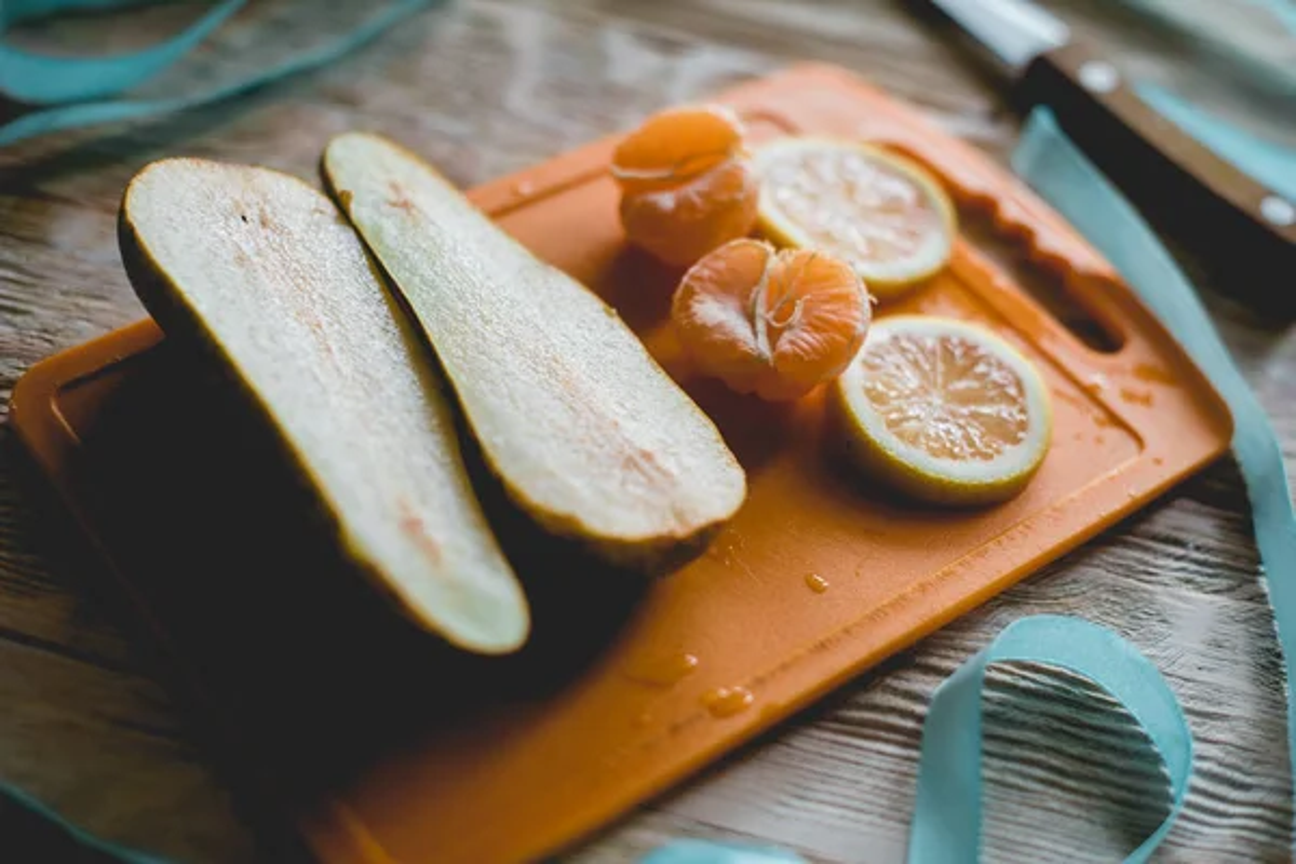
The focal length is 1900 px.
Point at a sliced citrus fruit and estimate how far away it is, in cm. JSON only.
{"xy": [945, 411], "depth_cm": 47.1}
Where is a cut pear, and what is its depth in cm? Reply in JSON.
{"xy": [327, 381], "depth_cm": 42.5}
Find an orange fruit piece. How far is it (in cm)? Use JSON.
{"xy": [772, 318], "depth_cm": 46.1}
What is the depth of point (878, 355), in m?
0.48
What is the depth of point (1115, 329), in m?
0.52
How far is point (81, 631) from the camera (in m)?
0.42
